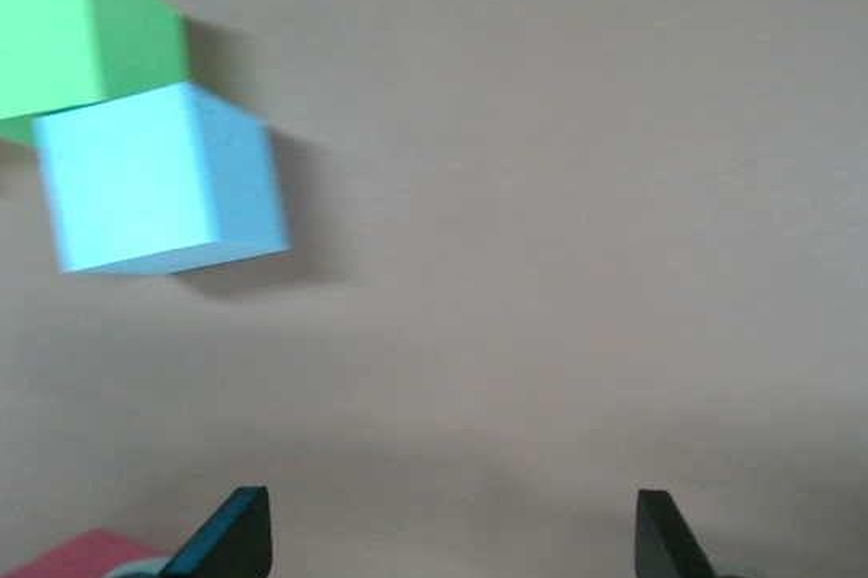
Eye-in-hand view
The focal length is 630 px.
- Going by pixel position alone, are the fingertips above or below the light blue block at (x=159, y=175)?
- below
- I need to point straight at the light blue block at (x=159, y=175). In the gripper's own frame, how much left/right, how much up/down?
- 11.1 centimeters to the left and 10.0 centimeters up
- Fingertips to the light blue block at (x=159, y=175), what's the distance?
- 16.5 centimeters
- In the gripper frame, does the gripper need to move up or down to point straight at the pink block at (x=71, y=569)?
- down
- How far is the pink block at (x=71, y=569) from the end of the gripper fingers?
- 20.1 centimeters
